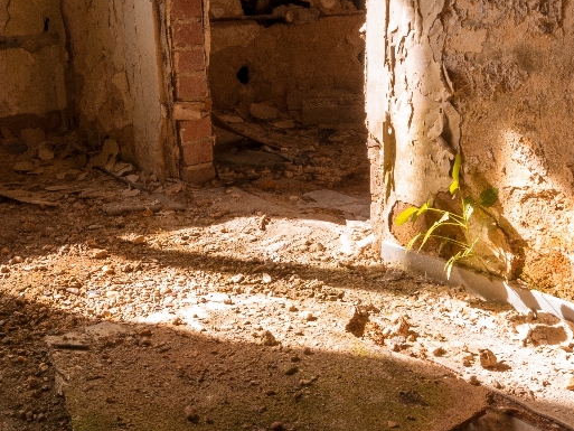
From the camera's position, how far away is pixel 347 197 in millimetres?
3965

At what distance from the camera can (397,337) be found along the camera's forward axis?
2447mm

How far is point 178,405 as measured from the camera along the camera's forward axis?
2025mm

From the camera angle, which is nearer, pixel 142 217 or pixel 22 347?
pixel 22 347

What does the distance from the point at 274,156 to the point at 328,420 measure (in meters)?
2.87

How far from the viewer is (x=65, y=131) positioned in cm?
476

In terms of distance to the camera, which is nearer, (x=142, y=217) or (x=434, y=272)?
(x=434, y=272)

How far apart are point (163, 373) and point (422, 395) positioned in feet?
2.35

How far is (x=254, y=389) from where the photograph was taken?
2.11 metres

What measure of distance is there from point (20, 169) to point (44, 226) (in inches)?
38.1

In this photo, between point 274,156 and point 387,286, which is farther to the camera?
point 274,156

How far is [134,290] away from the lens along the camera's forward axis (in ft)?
9.26

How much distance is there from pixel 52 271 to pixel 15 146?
1873mm

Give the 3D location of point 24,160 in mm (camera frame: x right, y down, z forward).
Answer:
(-1568, -327, 4522)

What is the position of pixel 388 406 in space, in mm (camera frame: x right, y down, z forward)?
(262, 496, 2028)

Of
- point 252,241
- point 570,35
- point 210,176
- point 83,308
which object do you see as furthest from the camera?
point 210,176

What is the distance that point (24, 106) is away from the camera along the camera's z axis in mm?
4619

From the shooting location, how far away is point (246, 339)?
239 cm

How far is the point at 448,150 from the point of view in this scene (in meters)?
2.68

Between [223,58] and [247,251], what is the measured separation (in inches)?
102

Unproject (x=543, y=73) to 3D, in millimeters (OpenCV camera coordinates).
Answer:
(753, -420, 2347)

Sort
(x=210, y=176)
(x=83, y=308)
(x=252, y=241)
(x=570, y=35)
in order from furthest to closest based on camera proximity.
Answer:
(x=210, y=176)
(x=252, y=241)
(x=83, y=308)
(x=570, y=35)

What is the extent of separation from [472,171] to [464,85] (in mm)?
288
